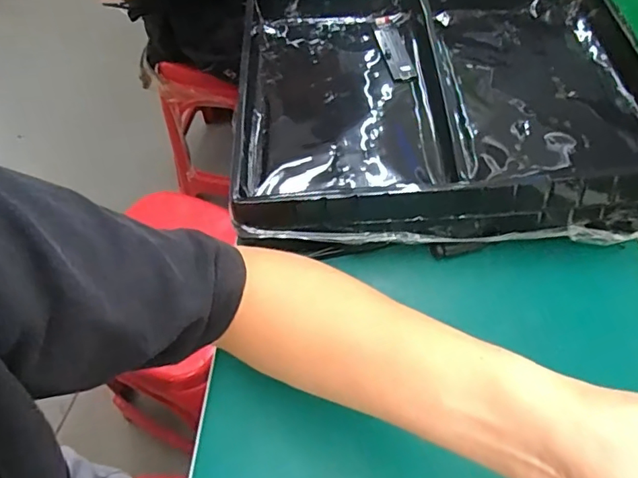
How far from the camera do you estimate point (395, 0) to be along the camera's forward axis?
1.794ft

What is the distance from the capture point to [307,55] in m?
0.54

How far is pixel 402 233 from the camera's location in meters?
0.43

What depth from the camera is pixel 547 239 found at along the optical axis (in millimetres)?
448

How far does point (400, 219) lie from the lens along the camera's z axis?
0.42 m

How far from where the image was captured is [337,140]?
47.4 centimetres

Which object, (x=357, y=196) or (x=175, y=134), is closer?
(x=357, y=196)

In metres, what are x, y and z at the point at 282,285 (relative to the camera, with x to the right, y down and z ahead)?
(-0.023, 0.028, 0.332)

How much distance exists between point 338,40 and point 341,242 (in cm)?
24.9

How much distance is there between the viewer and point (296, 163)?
0.47m

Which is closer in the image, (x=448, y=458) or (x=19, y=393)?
(x=19, y=393)

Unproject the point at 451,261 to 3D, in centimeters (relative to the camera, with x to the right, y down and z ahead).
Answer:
(11.3, 1.8, 45.2)

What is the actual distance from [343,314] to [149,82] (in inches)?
36.90

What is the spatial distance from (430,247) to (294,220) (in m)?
0.12

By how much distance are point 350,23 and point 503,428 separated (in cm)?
46.0

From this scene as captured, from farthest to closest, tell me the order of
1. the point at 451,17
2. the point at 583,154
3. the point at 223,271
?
the point at 451,17 → the point at 583,154 → the point at 223,271

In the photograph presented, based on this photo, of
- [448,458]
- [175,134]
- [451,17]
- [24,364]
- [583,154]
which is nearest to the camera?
[24,364]

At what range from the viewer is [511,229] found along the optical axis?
17.27 inches

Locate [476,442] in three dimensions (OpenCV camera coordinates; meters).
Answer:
(0.070, 0.090, 0.244)

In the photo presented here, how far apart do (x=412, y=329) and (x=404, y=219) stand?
15.4 centimetres

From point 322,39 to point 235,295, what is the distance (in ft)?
1.13

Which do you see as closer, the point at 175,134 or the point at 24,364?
the point at 24,364

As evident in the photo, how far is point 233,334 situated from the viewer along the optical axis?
1.130 ft
